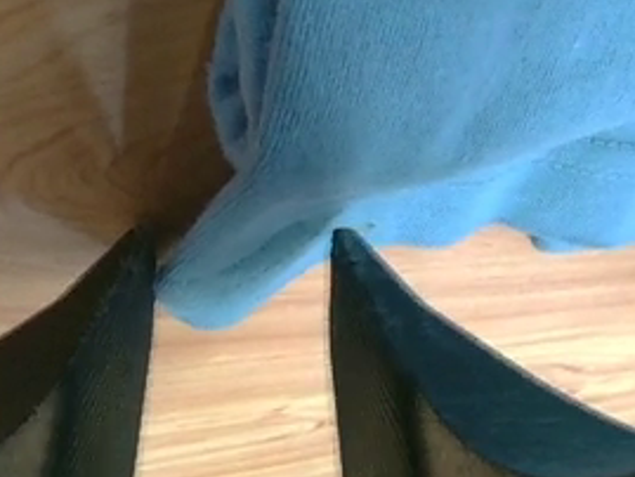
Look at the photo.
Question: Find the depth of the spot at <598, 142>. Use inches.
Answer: 6.4 in

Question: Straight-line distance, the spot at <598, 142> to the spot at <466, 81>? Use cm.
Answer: 6.4 cm

